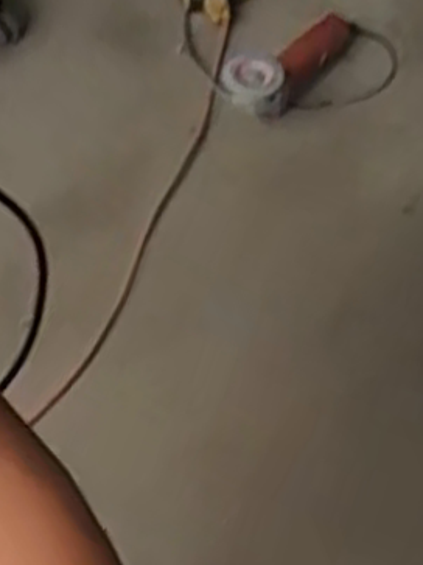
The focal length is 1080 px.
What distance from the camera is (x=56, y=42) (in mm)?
1986

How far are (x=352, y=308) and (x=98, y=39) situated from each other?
0.667m

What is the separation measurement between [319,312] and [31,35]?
712mm

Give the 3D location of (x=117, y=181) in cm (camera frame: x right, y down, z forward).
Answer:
(-15.9, -17.1, 191.6)

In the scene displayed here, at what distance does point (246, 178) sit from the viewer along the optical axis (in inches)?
75.26

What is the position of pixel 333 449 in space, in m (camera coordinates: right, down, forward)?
(0.193, 0.264, 1.700)

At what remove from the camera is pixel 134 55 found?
1.931m

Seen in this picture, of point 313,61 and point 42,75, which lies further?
point 42,75

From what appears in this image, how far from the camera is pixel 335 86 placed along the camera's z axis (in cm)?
181.2

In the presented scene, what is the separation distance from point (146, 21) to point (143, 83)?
0.106 metres

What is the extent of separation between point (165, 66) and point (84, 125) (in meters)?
0.174

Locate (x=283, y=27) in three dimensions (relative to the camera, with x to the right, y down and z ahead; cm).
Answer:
(12.2, -41.8, 183.5)

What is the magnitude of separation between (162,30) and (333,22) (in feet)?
0.973

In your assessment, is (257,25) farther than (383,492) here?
Yes

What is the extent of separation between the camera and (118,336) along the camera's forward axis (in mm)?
1898

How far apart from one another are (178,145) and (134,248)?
190mm

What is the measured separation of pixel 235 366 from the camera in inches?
71.55

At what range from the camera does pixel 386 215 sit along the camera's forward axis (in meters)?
1.737

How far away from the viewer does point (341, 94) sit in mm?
1822

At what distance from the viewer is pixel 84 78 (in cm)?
195.3
